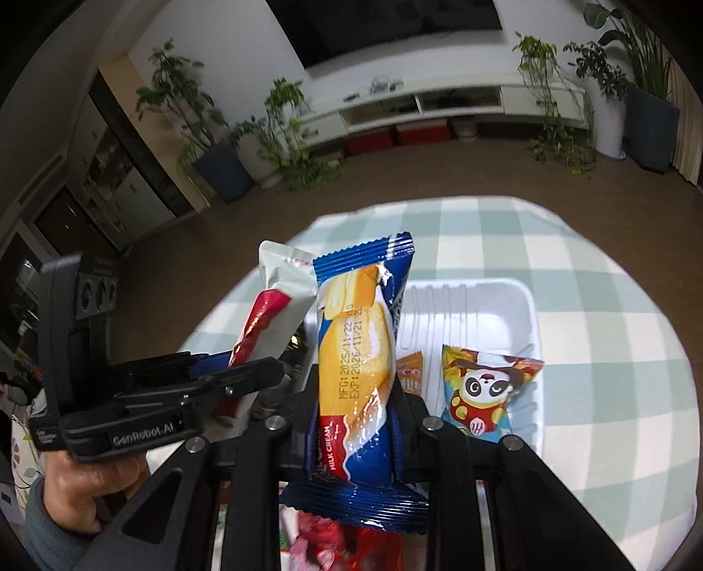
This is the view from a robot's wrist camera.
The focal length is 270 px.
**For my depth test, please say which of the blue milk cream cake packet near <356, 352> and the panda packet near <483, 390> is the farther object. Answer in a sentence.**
I think the panda packet.

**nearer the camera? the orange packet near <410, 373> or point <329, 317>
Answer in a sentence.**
Point <329, 317> sits closer.

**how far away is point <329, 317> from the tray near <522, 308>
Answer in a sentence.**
They're about 177 mm apart.

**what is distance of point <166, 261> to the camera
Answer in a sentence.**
It's roughly 2075 mm from the lens.

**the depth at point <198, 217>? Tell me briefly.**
2357 mm.

